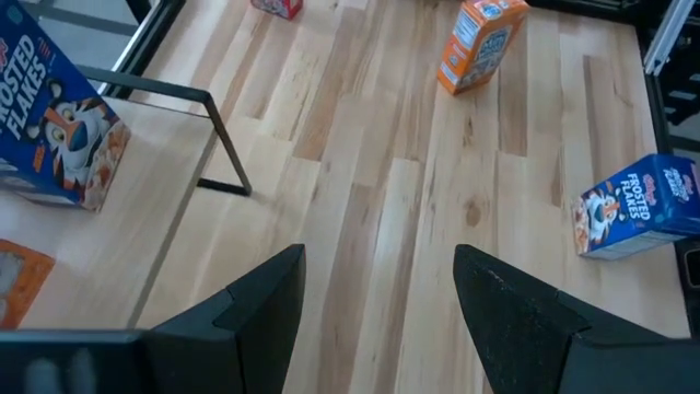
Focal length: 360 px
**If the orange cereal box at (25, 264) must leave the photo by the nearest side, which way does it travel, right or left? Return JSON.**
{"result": "left"}

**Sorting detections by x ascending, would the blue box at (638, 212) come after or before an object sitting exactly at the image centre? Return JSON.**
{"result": "after"}

